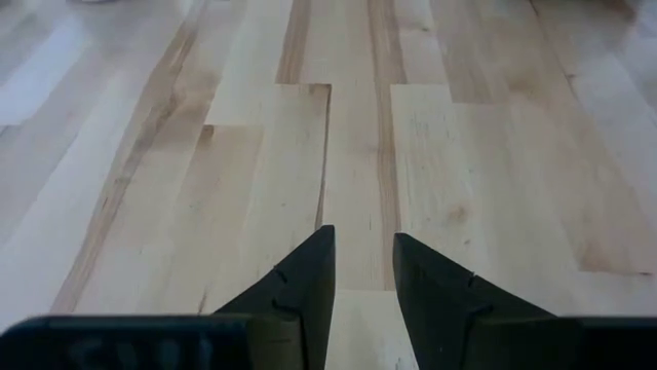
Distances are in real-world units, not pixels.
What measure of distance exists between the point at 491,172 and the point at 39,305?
0.254 meters

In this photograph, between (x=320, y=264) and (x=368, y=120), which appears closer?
(x=320, y=264)

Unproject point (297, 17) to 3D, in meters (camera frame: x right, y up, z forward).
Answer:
(-0.031, 0.156, 0.304)

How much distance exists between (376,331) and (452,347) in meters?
0.092

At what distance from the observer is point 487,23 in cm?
29.1

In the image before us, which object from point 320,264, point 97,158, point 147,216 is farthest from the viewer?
point 97,158

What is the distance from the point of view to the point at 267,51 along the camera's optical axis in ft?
0.909

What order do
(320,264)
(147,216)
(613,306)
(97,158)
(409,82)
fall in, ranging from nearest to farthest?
(320,264) < (613,306) < (147,216) < (97,158) < (409,82)

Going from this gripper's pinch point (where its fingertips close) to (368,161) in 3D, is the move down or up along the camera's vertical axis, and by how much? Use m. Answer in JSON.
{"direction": "up", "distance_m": 0.035}

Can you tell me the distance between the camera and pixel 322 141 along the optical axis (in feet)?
0.717

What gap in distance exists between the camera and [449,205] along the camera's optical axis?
0.188 m

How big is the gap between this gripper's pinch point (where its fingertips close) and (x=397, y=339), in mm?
67

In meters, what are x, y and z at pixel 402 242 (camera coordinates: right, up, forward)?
(0.021, -0.016, 0.097)

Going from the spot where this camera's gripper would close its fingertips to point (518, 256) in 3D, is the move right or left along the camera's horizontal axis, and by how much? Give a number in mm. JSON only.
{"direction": "right", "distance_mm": 86}

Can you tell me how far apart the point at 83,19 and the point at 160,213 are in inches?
10.11

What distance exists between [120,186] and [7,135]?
10.8cm

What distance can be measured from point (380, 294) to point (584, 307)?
0.313ft

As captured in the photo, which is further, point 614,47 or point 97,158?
point 614,47

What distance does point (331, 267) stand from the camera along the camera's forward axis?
95 mm

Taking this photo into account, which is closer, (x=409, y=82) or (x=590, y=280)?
(x=590, y=280)

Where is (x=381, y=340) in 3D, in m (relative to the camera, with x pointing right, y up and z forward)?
(0.023, -0.069, 0.149)

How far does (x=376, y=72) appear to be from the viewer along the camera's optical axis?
25.7cm

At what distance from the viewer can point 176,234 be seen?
183 mm

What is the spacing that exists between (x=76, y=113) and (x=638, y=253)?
36.3cm

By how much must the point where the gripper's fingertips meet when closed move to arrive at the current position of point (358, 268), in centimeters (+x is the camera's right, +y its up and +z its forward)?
(0.4, -2.2, 5.9)

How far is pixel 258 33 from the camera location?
292 millimetres

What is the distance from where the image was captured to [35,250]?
18.1cm
